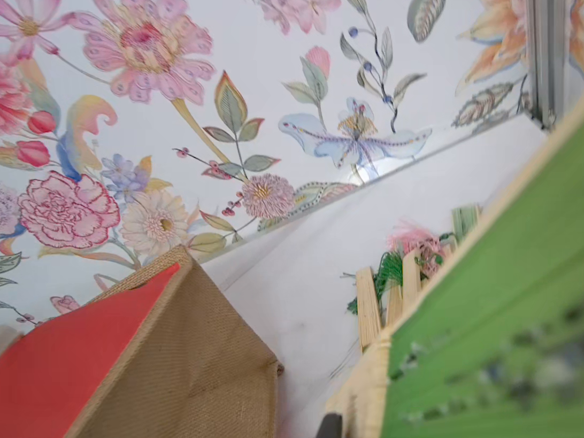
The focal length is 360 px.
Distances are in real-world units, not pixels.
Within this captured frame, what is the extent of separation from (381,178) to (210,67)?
294 millimetres

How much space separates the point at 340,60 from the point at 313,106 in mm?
74

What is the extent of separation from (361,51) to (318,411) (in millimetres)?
425

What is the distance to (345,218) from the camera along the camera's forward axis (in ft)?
1.807

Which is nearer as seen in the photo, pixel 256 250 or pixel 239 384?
pixel 239 384

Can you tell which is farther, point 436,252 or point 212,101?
point 212,101

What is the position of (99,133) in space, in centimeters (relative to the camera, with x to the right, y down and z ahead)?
(-26.4, -11.2, 58.4)

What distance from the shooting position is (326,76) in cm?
51.5

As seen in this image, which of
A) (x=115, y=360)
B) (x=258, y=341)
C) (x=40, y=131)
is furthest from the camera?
(x=40, y=131)

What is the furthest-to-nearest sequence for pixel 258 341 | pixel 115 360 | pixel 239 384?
1. pixel 258 341
2. pixel 239 384
3. pixel 115 360

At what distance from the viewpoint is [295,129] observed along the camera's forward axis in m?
0.567

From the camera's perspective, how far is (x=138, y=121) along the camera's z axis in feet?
1.872

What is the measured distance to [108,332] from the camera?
29.6 cm

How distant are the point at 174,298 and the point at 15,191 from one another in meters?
0.464

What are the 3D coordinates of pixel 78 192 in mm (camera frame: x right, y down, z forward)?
(-322, -37, 644)

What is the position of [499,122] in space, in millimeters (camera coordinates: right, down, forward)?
(330, -145, 522)

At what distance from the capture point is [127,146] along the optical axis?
1.950 ft

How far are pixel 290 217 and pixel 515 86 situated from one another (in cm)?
41.1

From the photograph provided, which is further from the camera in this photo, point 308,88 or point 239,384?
point 308,88

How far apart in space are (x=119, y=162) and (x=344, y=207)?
13.58 inches

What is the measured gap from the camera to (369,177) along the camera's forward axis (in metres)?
0.605

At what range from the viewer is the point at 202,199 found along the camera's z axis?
0.646 meters

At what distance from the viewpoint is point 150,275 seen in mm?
367
